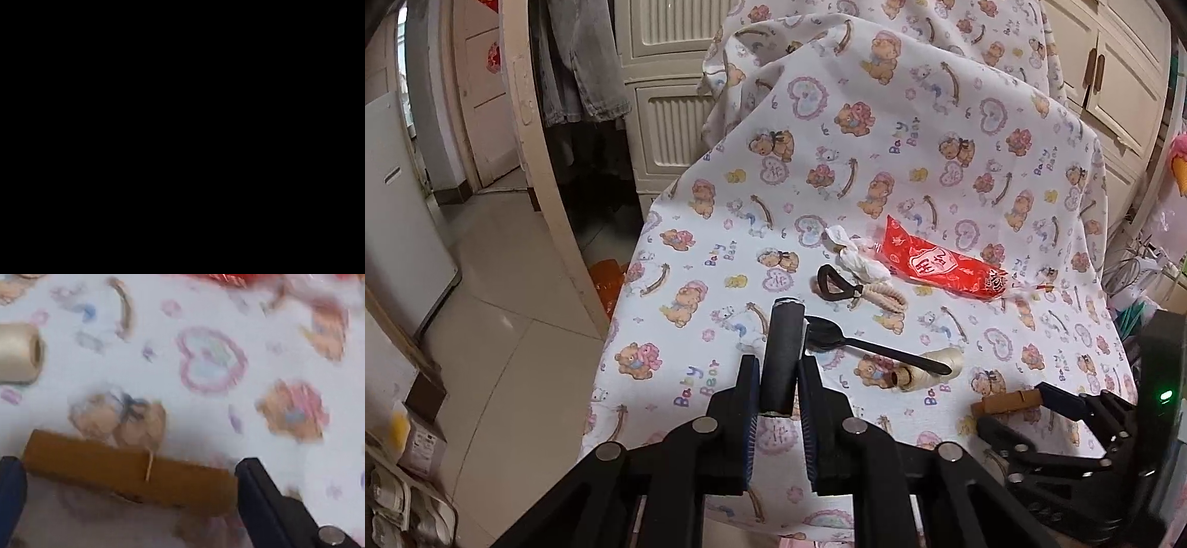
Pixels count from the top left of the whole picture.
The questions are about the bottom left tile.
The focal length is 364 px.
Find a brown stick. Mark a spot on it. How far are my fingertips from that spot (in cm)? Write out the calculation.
Where the fingertips would meet: pixel (133, 468), depth ≈ 12.9 cm
Brown stick: pixel (127, 472), depth ≈ 11.2 cm
Forward = object depth - fingertip depth = 11.2 - 12.9 = -1.7 cm
Right of the fingertips ≈ -0.2 cm
Down from the fingertips ≈ -0.4 cm
Straight-line distance = sqrt(forward^2 + right^2 + down^2) = sqrt((-1.7)^2 + (-0.2)^2 + (-0.4)^2) = 1.8 cm
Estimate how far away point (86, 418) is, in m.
0.138
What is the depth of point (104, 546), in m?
0.109
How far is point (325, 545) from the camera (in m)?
0.064
